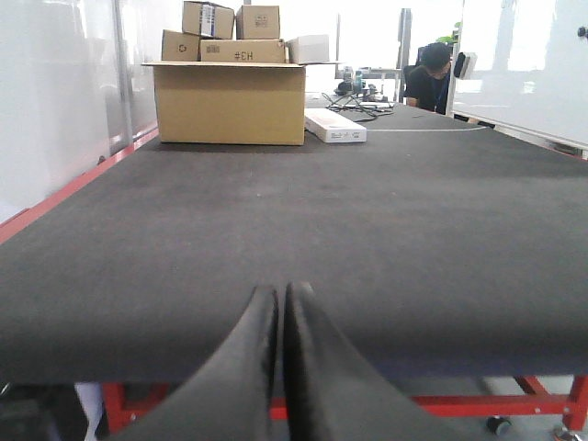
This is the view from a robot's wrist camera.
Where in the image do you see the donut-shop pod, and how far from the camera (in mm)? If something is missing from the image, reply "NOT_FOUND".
NOT_FOUND
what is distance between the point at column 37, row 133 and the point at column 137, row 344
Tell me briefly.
About 611 mm.
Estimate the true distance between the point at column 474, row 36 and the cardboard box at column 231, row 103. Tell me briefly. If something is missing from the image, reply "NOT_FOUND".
roughly 1241 mm
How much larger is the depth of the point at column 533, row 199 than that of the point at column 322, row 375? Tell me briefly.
My estimate is 814 mm.
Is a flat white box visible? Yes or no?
Yes
